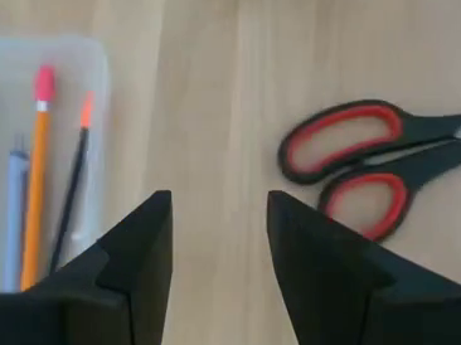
the scissors at pixel <408, 155> left or right of hand: Right
measured depth of the scissors at pixel <408, 155>: 212 millimeters
